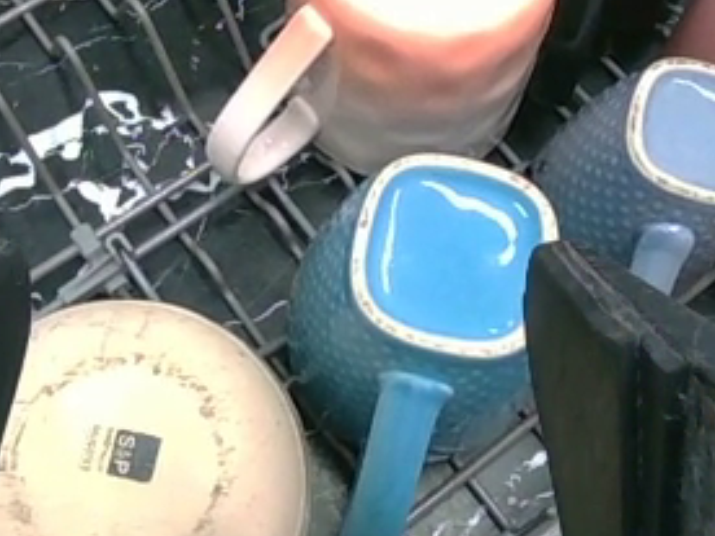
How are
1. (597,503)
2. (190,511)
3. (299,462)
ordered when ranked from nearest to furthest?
(597,503) < (190,511) < (299,462)

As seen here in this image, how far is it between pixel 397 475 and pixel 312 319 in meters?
0.047

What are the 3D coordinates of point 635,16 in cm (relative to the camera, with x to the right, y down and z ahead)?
(10.3, -9.2, 36.9)

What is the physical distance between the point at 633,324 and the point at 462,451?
0.797ft

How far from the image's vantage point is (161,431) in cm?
24.3

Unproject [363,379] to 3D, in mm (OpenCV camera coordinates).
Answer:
(2, 28, 269)

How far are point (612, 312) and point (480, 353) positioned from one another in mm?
137

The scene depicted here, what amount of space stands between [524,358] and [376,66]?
10.0 cm

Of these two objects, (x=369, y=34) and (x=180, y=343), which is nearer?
(x=180, y=343)

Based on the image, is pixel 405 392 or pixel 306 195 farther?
pixel 306 195

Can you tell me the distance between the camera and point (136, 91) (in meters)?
0.388

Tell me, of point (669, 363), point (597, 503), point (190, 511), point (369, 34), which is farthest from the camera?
point (369, 34)

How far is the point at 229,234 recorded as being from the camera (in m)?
0.371

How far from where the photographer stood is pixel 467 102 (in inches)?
12.39

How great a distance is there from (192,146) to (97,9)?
0.075 m

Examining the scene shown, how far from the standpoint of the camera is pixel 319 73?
315 mm

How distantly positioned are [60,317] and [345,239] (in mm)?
76

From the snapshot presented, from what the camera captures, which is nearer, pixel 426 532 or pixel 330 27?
pixel 330 27

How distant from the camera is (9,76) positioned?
389mm

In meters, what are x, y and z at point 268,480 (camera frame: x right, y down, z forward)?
(-0.022, 0.050, 0.252)

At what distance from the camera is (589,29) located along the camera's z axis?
0.335m

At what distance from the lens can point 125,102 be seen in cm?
38.6

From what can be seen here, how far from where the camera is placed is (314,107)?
1.097ft
